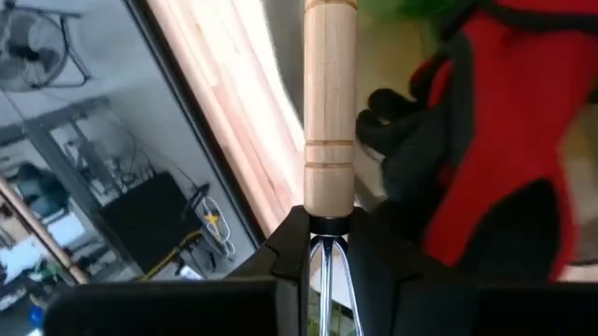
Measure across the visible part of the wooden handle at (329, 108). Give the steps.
Real size ≈ 1.5 cm
Edge pixels: (304, 108), (354, 108)
Apparent size = 354 - 304 = 50 px
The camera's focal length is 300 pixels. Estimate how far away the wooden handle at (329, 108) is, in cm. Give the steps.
Depth = focal length · real size / apparent size = 300 · 1.5 / 50 = 9.0 cm
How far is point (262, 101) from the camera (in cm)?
34.1
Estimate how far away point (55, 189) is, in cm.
261.9
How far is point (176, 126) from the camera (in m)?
2.03
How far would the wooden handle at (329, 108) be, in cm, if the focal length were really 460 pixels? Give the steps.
Depth = focal length · real size / apparent size = 460 · 1.5 / 50 = 13.8 cm
